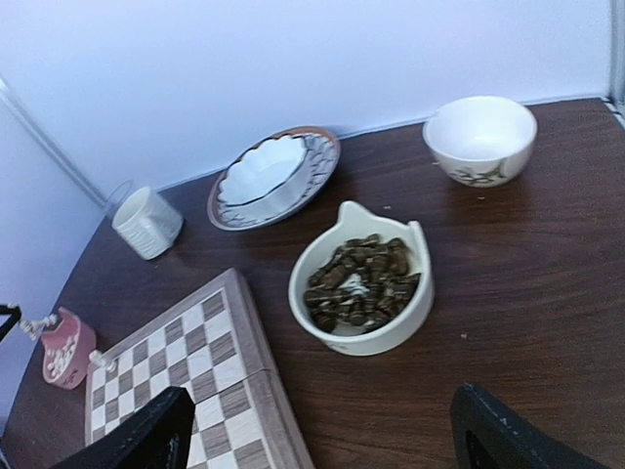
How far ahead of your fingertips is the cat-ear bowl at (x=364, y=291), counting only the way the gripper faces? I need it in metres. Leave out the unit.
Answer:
0.185
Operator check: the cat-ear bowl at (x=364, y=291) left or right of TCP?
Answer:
right
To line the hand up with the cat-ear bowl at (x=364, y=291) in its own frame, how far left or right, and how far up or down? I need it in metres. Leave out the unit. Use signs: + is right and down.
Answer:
0.040, 0.079
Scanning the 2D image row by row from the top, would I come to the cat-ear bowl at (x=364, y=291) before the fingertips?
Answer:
yes
